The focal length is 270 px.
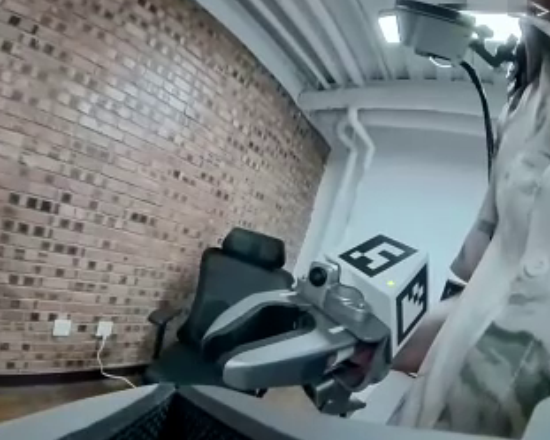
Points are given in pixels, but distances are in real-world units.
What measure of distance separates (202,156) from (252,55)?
0.867m

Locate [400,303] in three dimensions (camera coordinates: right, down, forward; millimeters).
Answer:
(98, 59, 206)

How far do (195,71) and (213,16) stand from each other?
0.426m

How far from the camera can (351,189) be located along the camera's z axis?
8.349 feet

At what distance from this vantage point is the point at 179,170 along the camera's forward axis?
4.739 feet

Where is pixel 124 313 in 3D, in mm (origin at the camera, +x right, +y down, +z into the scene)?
(-808, 523, 1254)

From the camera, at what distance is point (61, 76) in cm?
83.5

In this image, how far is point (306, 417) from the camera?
7.6 cm

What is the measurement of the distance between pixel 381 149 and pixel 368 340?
2652 millimetres

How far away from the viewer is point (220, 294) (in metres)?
1.354

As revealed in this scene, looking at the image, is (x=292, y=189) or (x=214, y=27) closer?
(x=214, y=27)

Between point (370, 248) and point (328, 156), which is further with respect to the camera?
point (328, 156)

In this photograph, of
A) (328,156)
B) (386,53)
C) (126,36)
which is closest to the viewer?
(126,36)

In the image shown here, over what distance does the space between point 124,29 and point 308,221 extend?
7.532ft

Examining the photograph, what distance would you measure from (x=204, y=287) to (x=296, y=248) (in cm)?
150.5

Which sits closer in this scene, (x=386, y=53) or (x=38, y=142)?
(x=38, y=142)

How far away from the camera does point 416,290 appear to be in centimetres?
22.0

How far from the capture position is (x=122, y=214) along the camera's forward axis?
1.182 metres

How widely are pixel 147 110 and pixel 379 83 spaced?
1.768 m

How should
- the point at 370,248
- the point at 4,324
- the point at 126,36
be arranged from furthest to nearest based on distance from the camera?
the point at 126,36 > the point at 4,324 > the point at 370,248

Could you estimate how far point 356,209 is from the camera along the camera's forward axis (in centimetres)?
249.9

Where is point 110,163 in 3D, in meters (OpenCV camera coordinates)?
(-0.743, -0.294, 1.090)

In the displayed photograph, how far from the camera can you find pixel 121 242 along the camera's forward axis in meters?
1.193
